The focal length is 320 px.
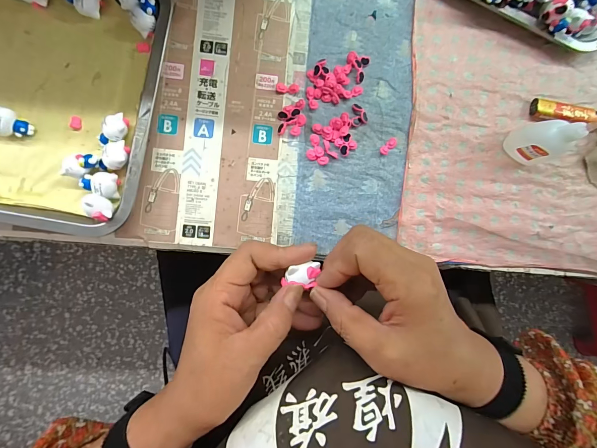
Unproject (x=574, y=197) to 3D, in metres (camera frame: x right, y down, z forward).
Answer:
(0.310, -0.030, 0.330)

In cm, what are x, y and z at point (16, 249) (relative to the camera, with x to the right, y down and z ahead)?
(-88.2, 7.8, 108.7)

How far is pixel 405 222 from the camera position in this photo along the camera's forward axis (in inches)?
13.18

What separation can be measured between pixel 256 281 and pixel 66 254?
3.536 feet

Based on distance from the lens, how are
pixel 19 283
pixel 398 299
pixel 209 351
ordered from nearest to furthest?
pixel 398 299 → pixel 209 351 → pixel 19 283

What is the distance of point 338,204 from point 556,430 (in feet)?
0.811

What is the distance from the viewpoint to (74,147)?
0.330 meters

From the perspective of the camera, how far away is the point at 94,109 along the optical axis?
0.332 metres

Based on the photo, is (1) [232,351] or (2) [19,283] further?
(2) [19,283]

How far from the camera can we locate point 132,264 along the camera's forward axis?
1090mm

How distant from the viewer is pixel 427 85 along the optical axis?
32.7 cm

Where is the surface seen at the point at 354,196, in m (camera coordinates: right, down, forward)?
(0.061, -0.030, 0.334)

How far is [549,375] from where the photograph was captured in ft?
0.768

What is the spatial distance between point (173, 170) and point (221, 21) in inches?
6.43

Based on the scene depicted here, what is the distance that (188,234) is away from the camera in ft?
1.103

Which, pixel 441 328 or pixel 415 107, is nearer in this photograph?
pixel 441 328

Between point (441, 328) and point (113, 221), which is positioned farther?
point (113, 221)

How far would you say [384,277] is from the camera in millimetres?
195

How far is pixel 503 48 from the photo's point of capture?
0.328 meters

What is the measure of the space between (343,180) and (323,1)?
0.628 feet

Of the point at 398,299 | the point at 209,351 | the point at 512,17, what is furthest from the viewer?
the point at 512,17

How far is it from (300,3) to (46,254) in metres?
1.149

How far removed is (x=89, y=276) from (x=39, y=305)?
7.14 inches
